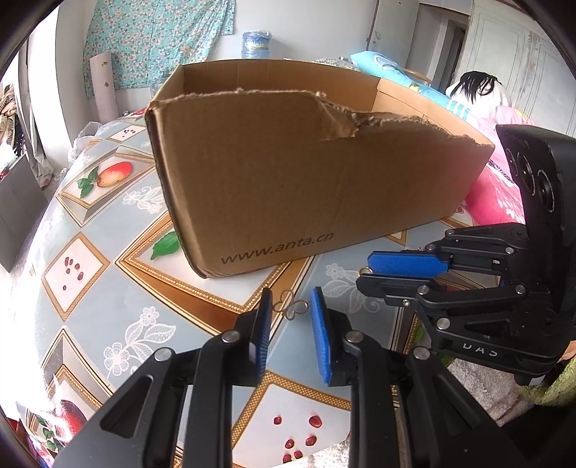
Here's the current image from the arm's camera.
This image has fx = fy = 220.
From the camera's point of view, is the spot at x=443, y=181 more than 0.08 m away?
Yes
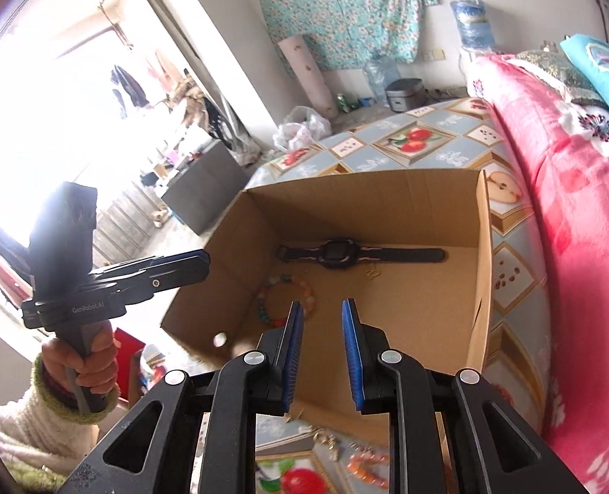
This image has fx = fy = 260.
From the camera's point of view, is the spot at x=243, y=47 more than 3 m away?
No
